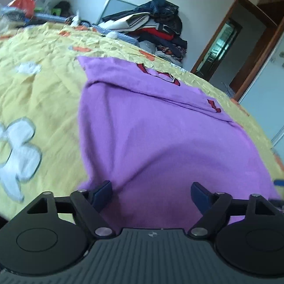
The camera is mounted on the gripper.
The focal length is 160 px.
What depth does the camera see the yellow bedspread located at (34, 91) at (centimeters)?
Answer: 20.9 cm
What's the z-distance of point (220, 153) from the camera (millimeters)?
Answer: 280 mm
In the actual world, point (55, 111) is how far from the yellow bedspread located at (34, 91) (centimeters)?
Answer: 6.4 cm
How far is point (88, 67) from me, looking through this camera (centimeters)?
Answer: 30.5 cm
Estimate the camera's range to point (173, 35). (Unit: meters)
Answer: 1.808 m
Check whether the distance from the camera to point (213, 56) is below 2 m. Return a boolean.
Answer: False
